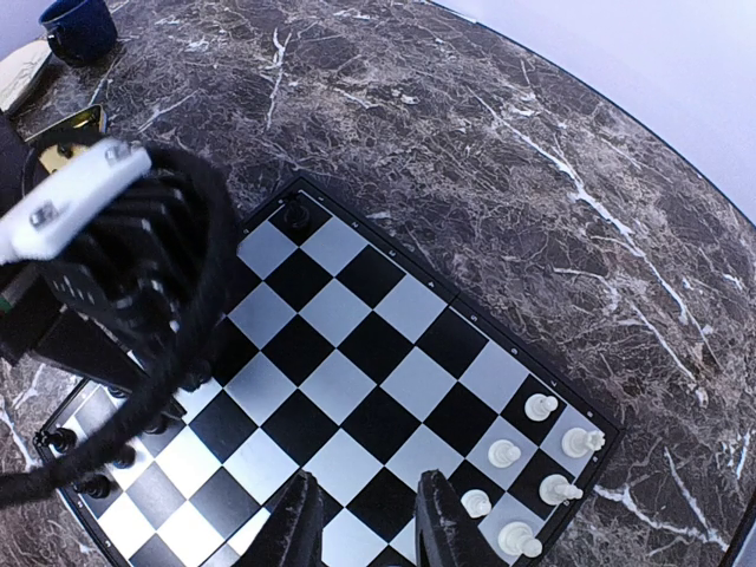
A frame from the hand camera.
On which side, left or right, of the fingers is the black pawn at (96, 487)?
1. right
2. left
2

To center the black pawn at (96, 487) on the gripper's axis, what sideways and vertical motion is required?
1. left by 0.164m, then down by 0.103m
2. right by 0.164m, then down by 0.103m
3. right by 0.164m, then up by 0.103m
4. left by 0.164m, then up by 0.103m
1

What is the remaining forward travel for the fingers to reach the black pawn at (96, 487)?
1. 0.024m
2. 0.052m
2

